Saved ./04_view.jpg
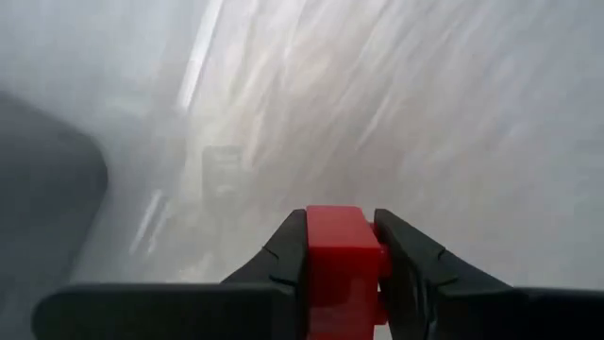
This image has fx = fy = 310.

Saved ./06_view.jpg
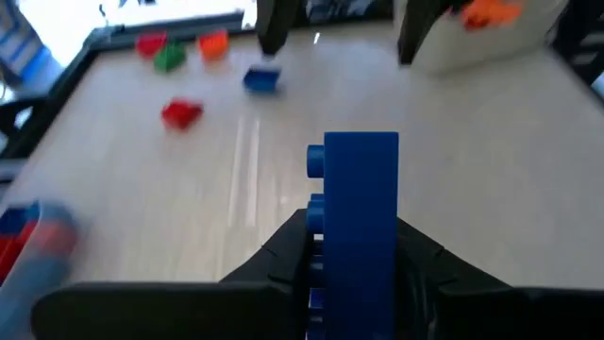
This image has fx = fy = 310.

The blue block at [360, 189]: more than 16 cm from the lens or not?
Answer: No.
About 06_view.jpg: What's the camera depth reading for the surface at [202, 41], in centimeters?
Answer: About 49.2 cm.
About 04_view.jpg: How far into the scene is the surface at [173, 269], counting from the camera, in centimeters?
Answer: About 15.7 cm.
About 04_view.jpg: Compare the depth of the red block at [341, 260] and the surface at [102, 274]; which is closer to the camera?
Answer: The red block at [341, 260].
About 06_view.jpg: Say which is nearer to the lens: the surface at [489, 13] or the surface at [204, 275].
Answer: The surface at [204, 275].
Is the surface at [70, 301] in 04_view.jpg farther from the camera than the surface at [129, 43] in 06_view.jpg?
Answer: No.
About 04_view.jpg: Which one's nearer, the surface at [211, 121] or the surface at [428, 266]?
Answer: The surface at [428, 266].
